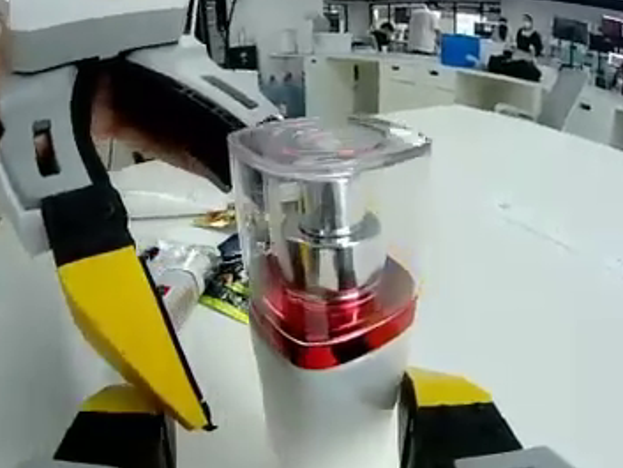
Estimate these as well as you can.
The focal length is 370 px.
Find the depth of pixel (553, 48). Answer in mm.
around 4078 mm
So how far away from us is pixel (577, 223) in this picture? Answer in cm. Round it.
around 37 cm
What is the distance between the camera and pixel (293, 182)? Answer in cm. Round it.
around 7 cm
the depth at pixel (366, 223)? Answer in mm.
around 72 mm
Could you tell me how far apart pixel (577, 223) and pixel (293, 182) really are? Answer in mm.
around 450 mm
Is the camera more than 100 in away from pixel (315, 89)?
yes
